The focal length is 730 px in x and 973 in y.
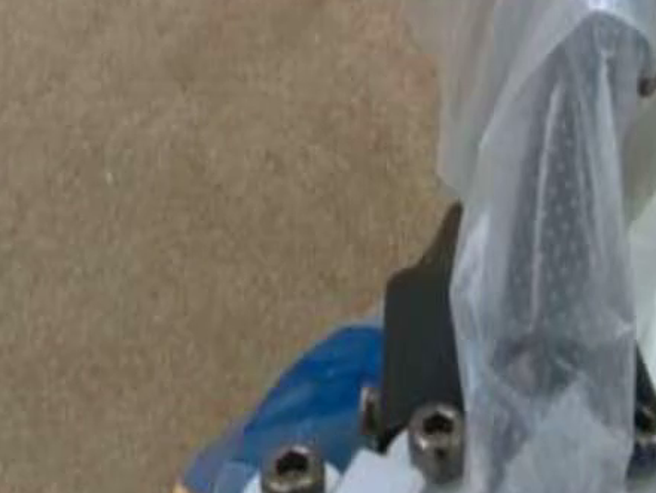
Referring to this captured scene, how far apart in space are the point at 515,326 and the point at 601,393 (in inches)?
0.51

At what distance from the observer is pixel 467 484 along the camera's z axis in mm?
93

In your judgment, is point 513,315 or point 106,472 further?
point 106,472

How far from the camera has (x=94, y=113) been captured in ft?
1.540

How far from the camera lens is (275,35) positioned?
19.98 inches

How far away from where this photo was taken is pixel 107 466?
1.318 feet

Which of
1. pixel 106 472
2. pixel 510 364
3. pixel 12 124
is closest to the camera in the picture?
pixel 510 364

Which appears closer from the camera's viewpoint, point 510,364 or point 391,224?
point 510,364

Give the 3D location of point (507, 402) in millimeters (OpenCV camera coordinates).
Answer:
(24, 15, 93)

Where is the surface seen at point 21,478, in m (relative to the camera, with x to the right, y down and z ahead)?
(-0.156, 0.090, 0.396)

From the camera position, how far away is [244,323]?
0.439 m

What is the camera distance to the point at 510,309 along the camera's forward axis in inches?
3.79

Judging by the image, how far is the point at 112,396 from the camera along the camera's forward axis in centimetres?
41.6

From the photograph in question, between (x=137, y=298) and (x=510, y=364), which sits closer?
(x=510, y=364)

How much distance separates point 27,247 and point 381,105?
23.0cm

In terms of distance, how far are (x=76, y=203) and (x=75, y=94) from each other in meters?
0.056

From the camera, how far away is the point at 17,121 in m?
0.461

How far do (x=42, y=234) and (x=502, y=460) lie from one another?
397mm

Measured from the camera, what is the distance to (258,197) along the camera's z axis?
18.37 inches

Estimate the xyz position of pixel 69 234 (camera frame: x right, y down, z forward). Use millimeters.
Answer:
(-148, -5, 443)

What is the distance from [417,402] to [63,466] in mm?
337

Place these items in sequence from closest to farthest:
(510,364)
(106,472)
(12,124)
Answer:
(510,364) → (106,472) → (12,124)

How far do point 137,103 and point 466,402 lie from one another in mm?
411
